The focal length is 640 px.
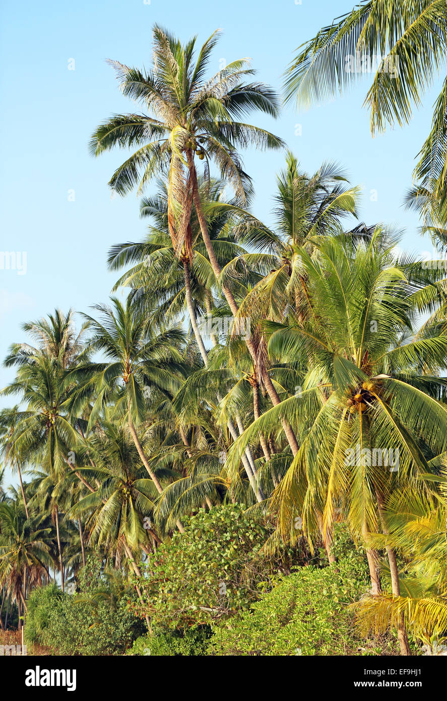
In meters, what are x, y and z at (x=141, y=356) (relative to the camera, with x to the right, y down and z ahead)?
(-3.15, 0.24, 24.70)

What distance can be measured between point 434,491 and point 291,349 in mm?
3439

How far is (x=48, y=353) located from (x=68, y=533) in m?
17.3

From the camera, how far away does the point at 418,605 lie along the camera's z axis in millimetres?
8844

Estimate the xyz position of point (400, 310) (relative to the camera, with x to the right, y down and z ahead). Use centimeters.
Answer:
(318, -71, 1153)

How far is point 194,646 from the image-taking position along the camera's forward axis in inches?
664

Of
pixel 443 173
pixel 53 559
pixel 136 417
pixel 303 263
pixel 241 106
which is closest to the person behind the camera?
pixel 443 173

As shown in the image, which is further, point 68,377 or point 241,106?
point 68,377

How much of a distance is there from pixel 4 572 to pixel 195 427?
18.5m

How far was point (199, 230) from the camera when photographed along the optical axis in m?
22.3

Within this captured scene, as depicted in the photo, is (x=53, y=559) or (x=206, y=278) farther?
(x=53, y=559)

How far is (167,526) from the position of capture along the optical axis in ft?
70.2

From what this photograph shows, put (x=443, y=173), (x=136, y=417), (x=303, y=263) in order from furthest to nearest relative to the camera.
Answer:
(x=136, y=417)
(x=303, y=263)
(x=443, y=173)

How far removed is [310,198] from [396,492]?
30.9 ft

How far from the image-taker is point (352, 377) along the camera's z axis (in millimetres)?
9875

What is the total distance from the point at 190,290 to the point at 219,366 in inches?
141

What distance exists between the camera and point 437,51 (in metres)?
9.46

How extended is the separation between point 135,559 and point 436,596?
2410 centimetres

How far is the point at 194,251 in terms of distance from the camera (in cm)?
2106

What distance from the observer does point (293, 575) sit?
13852 millimetres

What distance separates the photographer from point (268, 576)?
15.7m

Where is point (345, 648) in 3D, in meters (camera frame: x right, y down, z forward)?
(2.27, 5.53, 11.98)
